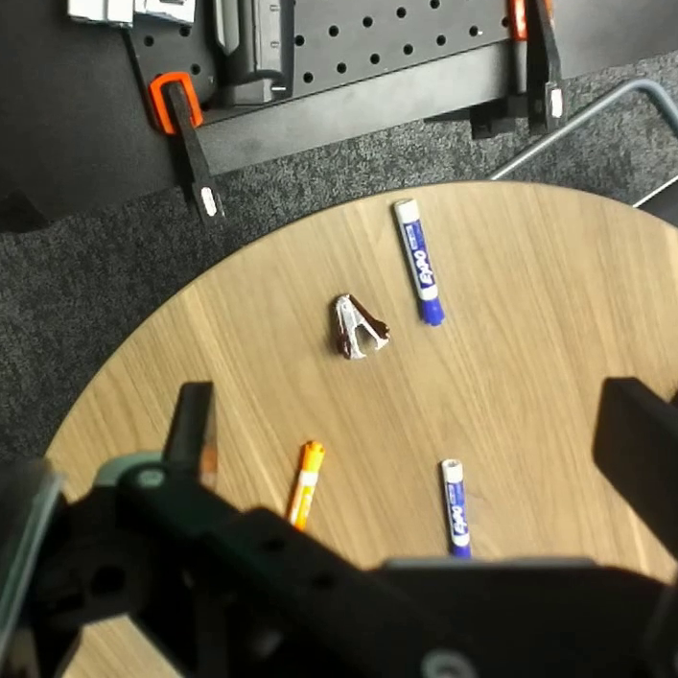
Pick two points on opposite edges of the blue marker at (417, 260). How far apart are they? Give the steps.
Physical span ≈ 11.8 cm
Edges: (403, 201), (434, 325)
Span in the image = √((434 − 403)² + (325 − 201)²) = 128 px
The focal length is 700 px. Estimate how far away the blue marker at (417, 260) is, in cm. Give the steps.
Distance from the camera = focal length × physical span / span in the image = 700 × 11.8 / 128 = 64.5 cm
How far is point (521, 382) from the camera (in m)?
0.698
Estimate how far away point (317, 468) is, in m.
0.675
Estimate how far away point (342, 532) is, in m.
0.708
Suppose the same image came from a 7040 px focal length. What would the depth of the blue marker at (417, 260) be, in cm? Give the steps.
Distance from the camera = focal length × physical span / span in the image = 7040 × 11.8 / 128 = 649.0 cm
